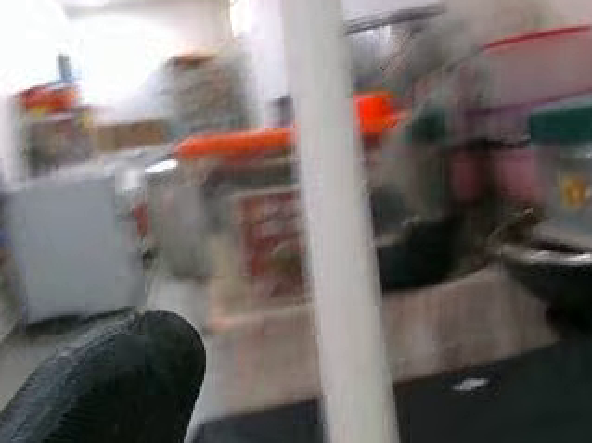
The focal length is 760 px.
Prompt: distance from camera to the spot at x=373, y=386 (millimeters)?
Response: 321

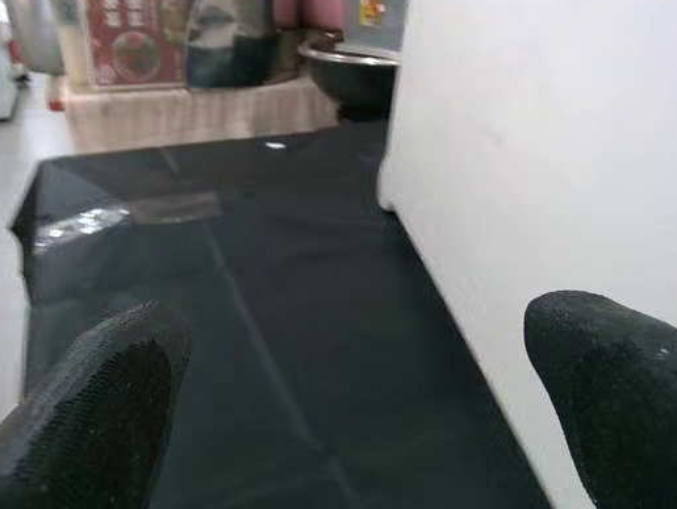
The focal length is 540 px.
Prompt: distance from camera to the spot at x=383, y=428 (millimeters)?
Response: 283

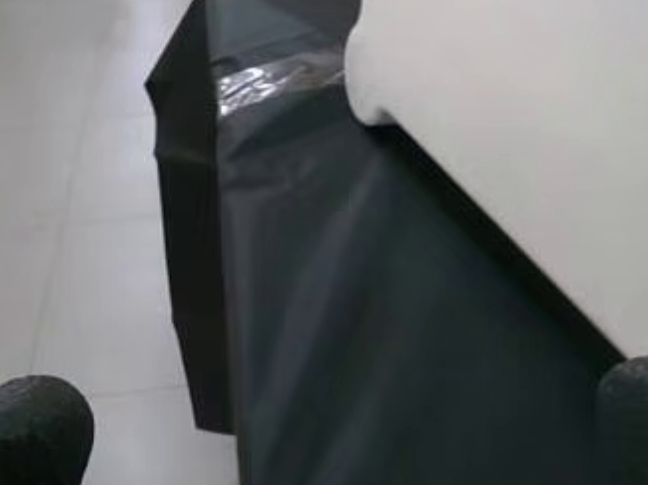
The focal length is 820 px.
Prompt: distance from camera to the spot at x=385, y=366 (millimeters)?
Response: 301

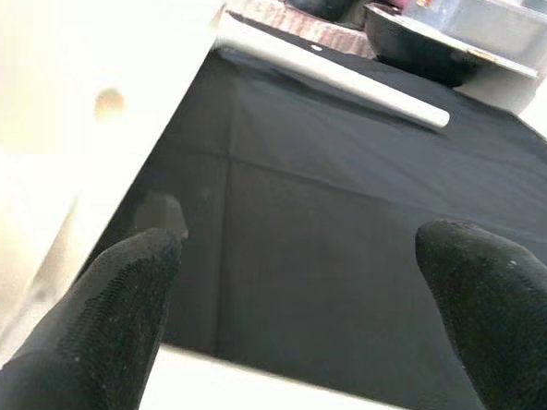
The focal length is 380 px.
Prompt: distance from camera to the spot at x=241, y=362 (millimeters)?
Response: 170

